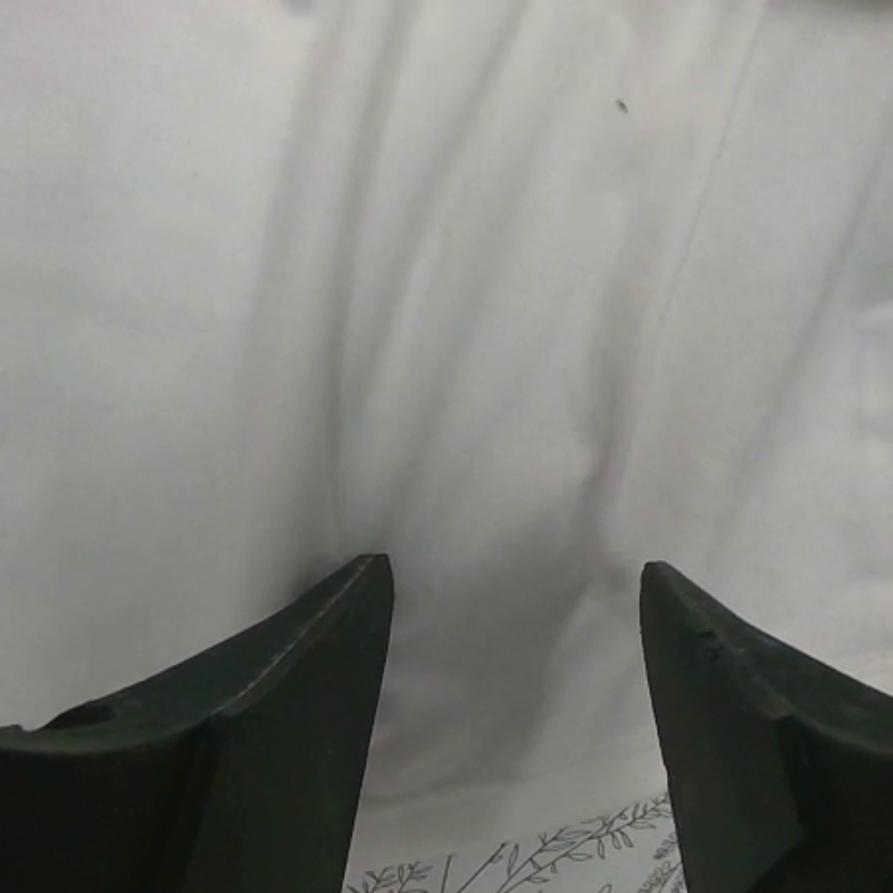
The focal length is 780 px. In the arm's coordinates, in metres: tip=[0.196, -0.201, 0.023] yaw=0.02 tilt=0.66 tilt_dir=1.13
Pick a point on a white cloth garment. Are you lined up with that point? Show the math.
White cloth garment: pixel (503, 296)
Spot straight below the gripper: (499, 563)
Error right in the picture ≈ 0.001 m
Error up in the picture ≈ 0.052 m
Picture right, in the arm's axes = (cos(yaw), sin(yaw)) = (cos(0.02), sin(0.02)) = (1.000, 0.020)
Picture up, in the arm's axes = (-sin(yaw), cos(yaw)) = (-0.020, 1.000)
Move = error right · picture right + error up · picture up = 0.001 · (1.000, 0.020) + 0.052 · (-0.020, 1.000) = (0.000, 0.052) m
New position = tip + move = (0.196, -0.201) + (0.000, 0.052) = (0.196, -0.149) m
Length of the move = √(0.000² + 0.052²) = 0.052 m
Lined up (within 0.02 m)? 0.052 ≥ 0.02, so no
